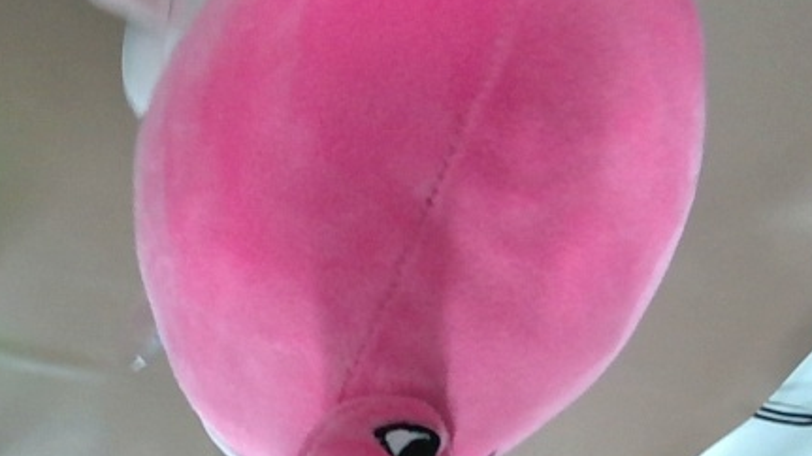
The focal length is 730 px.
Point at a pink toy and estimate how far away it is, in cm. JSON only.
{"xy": [419, 155], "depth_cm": 14.5}
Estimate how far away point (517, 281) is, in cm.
14.9
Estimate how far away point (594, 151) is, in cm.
15.3
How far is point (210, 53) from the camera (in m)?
0.155
